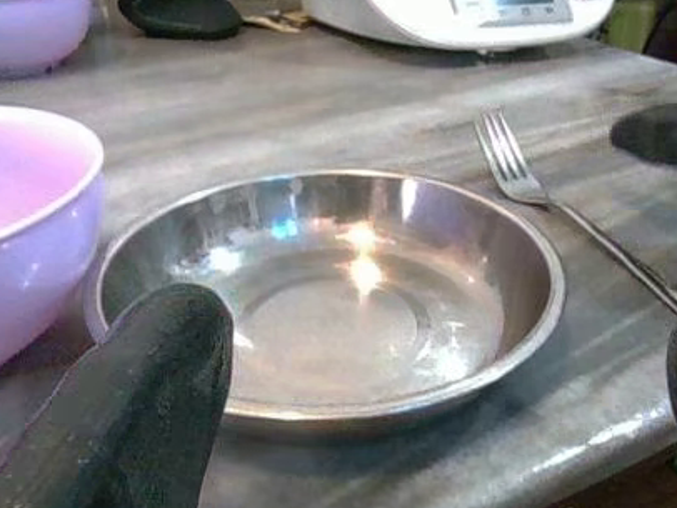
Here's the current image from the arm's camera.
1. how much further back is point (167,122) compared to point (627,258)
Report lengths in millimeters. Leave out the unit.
174
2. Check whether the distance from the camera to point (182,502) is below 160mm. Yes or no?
Yes
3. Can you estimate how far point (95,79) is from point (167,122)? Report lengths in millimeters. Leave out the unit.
130
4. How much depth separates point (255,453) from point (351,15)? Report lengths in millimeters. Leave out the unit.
412
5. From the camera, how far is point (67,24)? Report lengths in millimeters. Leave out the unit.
542
